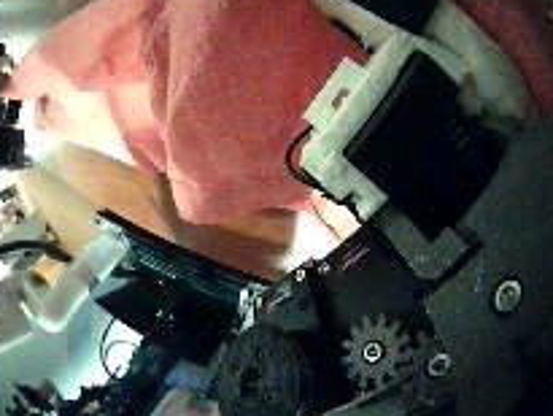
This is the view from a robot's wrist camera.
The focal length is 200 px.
Which object has the greater depth, the surface at [111, 303] or the surface at [203, 104]?
1) the surface at [111, 303]
2) the surface at [203, 104]
=> 1
How far away does the surface at [125, 166] sit from the point where this was shot?
1) 14 centimetres
2) 40 centimetres
3) 23 centimetres
4) 8 centimetres
=> 3
Can you tell if the surface at [182, 104] is more than 9 centimetres away from the camera?
1) No
2) Yes
=> 2
